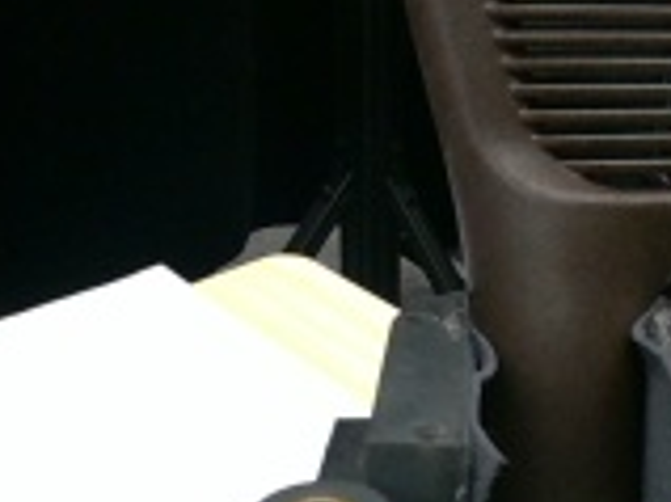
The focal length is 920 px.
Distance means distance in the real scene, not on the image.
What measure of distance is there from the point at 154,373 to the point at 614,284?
0.428 metres

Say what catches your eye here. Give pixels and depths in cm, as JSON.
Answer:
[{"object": "comb", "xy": [559, 297], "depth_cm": 8.1}]

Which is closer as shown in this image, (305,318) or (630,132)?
(630,132)

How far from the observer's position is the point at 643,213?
79mm

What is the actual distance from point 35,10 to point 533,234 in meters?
0.937

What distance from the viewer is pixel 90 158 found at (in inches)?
40.45

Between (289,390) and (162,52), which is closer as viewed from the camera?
(289,390)

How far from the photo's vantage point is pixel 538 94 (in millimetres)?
82

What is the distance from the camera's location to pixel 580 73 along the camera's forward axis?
0.081 meters

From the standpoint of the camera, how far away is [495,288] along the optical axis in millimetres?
85

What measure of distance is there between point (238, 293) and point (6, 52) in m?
0.470

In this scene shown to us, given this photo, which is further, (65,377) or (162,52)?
(162,52)

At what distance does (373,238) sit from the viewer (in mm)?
1497

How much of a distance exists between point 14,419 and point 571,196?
42.4 centimetres

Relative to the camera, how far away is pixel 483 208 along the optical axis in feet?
0.277

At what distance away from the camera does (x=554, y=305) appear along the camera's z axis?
3.20 inches

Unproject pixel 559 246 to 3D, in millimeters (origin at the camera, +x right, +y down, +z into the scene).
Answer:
(20, 0, 81)

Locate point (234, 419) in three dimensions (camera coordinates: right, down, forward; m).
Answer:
(-0.047, 0.082, 0.452)
